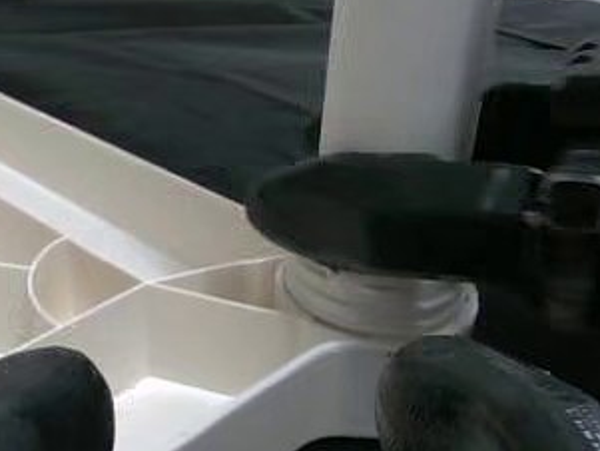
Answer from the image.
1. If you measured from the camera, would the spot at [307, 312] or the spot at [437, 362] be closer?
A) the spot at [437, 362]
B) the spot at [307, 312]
A
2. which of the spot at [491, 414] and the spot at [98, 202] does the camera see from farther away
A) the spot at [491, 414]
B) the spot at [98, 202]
B
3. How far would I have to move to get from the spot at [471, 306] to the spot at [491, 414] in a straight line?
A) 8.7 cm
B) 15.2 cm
B
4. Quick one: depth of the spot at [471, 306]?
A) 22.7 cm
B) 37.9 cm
A
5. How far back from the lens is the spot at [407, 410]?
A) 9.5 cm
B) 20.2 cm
A
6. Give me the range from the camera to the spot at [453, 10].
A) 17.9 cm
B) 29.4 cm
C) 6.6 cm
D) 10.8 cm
A
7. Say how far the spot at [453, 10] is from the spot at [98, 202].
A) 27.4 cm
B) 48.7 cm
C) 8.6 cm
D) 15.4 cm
D
